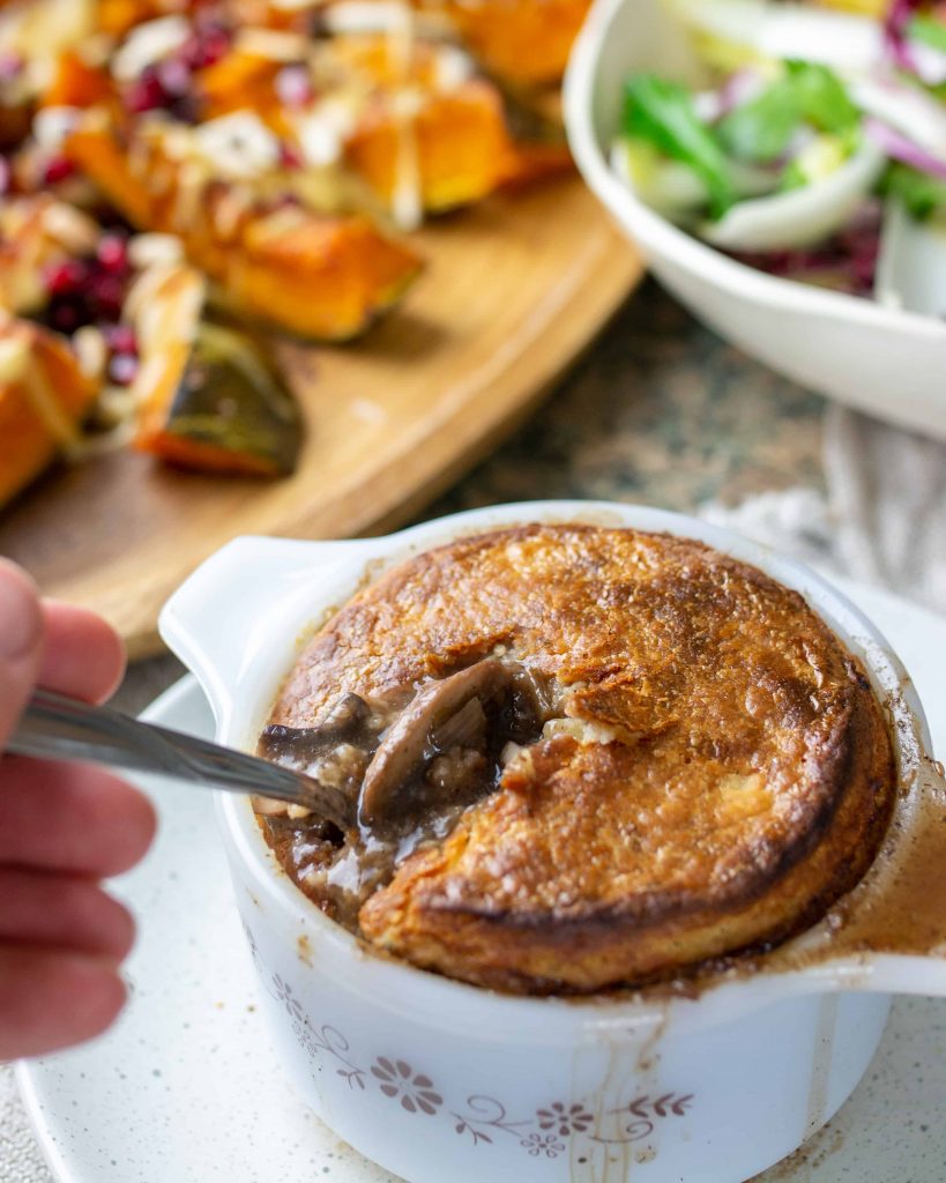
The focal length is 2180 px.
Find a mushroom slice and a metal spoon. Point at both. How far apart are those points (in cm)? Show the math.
Mushroom slice: at (425, 731), depth ≈ 34.0 cm
Metal spoon: at (163, 753), depth ≈ 30.5 cm
Gap across the image ≈ 3.6 cm
Depth gap = 34.0 - 30.5 = 3.5 cm
Straight-line distance = √(gap across the image² + depth gap²) = √(3.6² + 3.5²) = 5.0 cm
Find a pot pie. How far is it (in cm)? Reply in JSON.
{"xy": [580, 760], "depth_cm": 33.7}
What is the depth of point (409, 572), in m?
0.378
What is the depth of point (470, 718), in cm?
34.4
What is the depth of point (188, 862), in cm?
41.1
